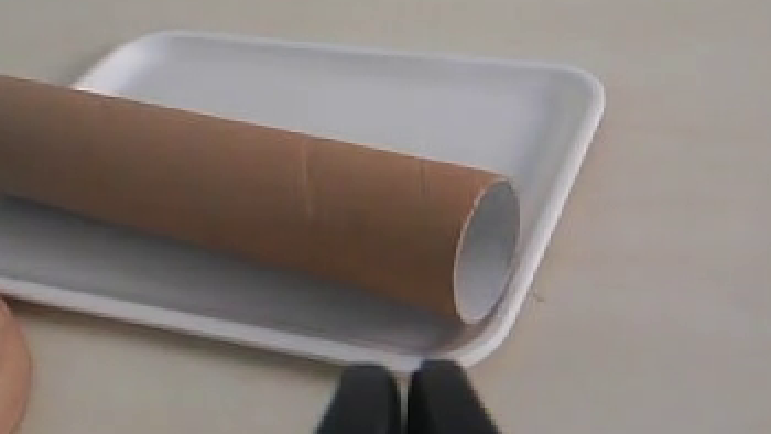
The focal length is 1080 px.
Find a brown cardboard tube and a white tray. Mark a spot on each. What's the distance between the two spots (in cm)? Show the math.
Brown cardboard tube: pixel (402, 228), depth ~ 35.7 cm
White tray: pixel (518, 120), depth ~ 49.0 cm
Difference across the image ~ 6.5 cm
Depth difference = 49.0 - 35.7 = 13.3 cm
Total distance = sqrt(difference across the image**2 + depth difference**2) = sqrt(6.5**2 + 13.3**2) = 14.8 cm
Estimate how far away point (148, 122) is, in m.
0.424
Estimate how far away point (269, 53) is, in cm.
56.3
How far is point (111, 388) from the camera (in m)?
0.389
